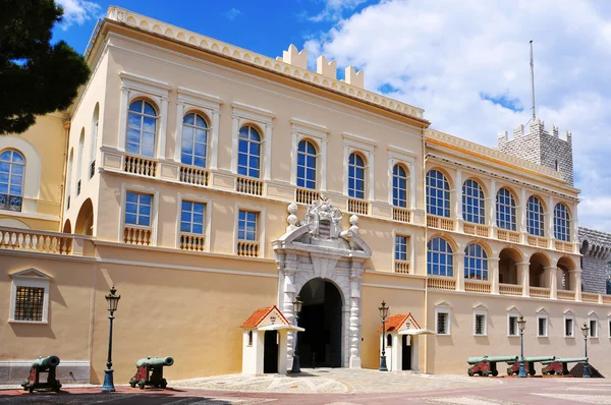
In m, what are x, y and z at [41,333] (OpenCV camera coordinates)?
(-7.54, 3.73, 19.22)

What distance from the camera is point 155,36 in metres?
22.6

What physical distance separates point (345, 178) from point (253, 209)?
4675mm

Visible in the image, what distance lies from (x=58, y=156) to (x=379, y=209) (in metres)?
13.5

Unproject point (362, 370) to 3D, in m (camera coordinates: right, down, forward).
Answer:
(2.05, 6.12, 24.47)

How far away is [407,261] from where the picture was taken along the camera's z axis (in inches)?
1125

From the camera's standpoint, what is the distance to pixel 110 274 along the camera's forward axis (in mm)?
20719

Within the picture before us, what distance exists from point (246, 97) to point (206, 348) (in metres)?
9.14

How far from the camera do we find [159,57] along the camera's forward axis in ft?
75.0

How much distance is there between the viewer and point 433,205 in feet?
99.9

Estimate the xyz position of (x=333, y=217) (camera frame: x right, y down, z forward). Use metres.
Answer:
(1.07, 0.57, 25.78)

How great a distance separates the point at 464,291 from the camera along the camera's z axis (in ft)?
100

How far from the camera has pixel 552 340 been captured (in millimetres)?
34000

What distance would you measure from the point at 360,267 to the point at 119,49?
39.1 ft

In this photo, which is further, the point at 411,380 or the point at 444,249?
the point at 444,249

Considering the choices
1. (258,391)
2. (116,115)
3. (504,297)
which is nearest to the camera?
(258,391)

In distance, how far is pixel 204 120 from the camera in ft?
78.5

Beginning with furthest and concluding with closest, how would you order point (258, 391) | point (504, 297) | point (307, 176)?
point (504, 297) > point (307, 176) > point (258, 391)

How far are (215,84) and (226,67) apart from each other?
0.83 m

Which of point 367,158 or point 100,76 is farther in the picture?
point 367,158

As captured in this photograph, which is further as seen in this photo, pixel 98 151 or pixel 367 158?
pixel 367 158

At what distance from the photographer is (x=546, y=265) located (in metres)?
35.5

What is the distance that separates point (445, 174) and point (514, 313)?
775cm
